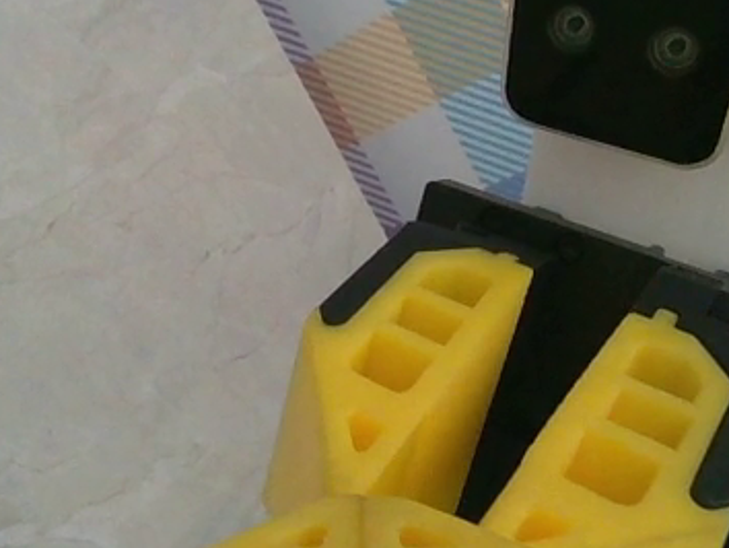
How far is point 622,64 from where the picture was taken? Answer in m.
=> about 0.144 m
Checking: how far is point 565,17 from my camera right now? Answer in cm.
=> about 14.5 cm
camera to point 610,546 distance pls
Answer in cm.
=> about 9.7 cm
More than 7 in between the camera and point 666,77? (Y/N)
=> N
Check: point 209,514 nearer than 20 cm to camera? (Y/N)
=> N
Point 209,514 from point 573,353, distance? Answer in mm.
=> about 341 mm
